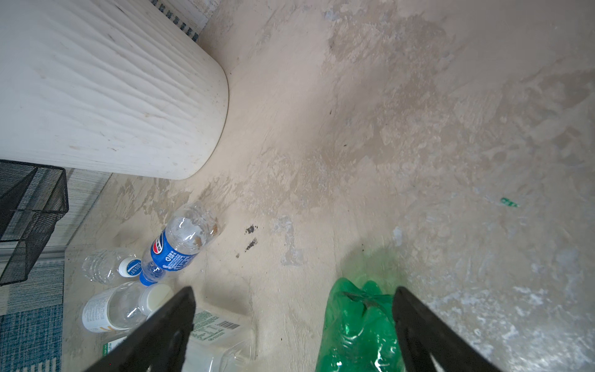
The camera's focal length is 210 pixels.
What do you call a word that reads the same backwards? A palindrome
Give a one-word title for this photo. Bottles
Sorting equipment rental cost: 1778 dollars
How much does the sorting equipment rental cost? The sorting equipment rental costs 1778 dollars.
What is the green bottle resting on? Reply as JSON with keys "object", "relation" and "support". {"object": "green bottle", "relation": "on", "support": "floor"}
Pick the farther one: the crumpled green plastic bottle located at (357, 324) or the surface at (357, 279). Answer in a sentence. Given the crumpled green plastic bottle located at (357, 324) and the surface at (357, 279), the farther one from the lens is the surface at (357, 279).
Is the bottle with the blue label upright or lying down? The bottle with the blue label is lying down.
